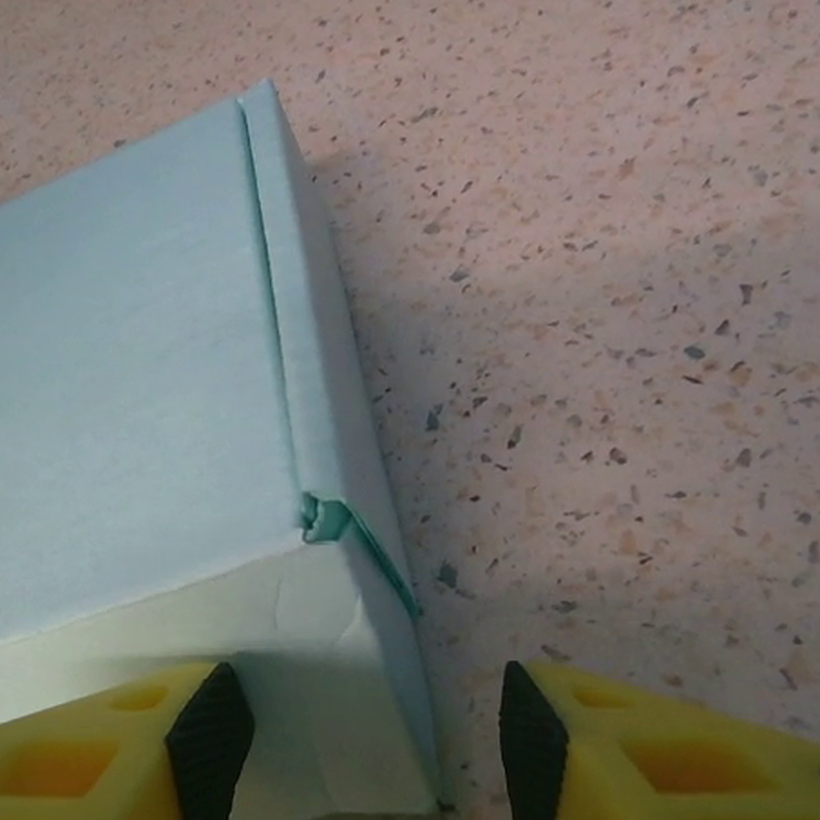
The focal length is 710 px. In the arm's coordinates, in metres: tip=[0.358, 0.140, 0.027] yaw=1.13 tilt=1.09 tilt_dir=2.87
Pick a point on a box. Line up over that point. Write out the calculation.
Box: pixel (75, 455)
Spot straight below the gripper: (364, 699)
Gap right in the picture ≈ -0.038 m
Gap up in the picture ≈ 0.033 m
Picture right, in the arm's axes = (cos(yaw), sin(yaw)) = (cos(1.13), sin(1.13)) = (0.427, 0.904)
Picture up, in the arm's axes = (-sin(yaw), cos(yaw)) = (-0.904, 0.427)
Move = gap right · picture right + gap up · picture up = -0.038 · (0.427, 0.904) + 0.033 · (-0.904, 0.427) = (-0.046, -0.020) m
Goal = tip + move = (0.358, 0.140) + (-0.046, -0.020) = (0.312, 0.120) m
Length of the move = √((-0.046)² + (-0.020)²) = 0.050 m
Already lined up (within 0.02 m)? 0.050 ≥ 0.02, so no
